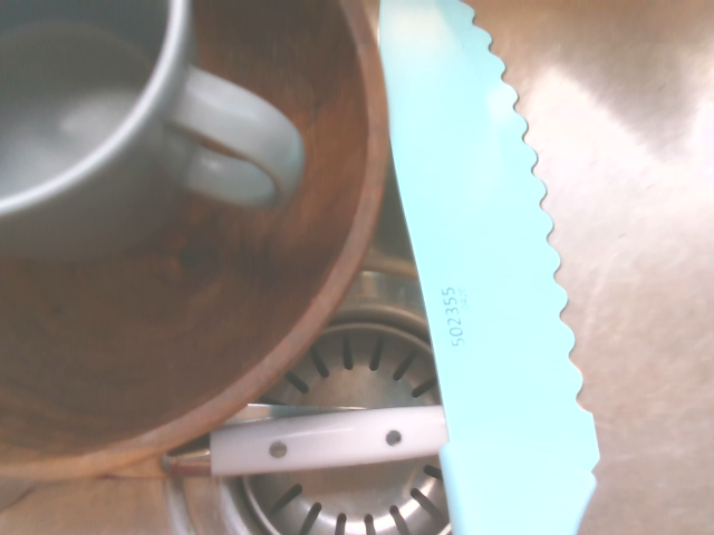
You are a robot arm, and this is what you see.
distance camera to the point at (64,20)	21 cm.
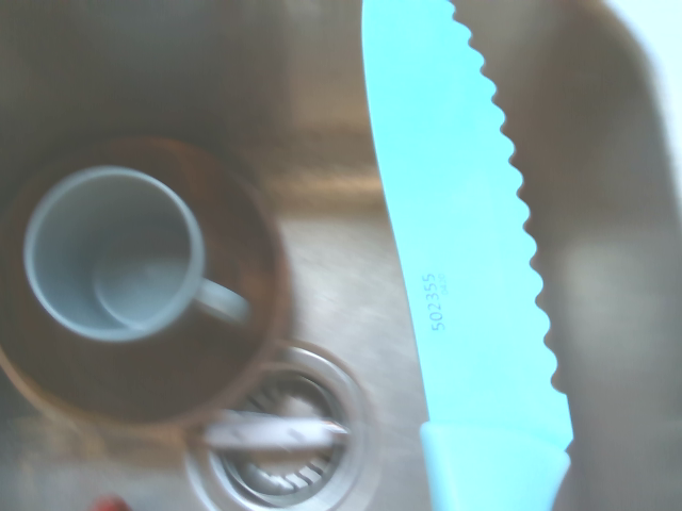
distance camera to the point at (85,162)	44 cm.
